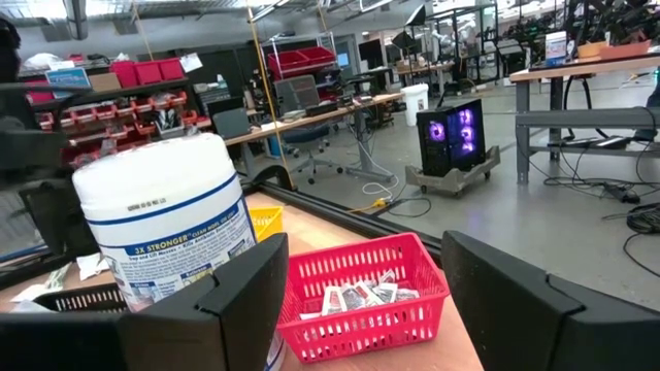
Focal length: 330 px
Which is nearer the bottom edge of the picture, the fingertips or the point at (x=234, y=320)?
The point at (x=234, y=320) is closer to the bottom edge than the fingertips.

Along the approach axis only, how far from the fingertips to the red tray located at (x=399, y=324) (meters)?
About 0.126 m.

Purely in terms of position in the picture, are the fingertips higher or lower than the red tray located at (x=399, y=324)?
The fingertips are higher in the picture.

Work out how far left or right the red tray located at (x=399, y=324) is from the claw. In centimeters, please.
Around 4.8 cm to the right.

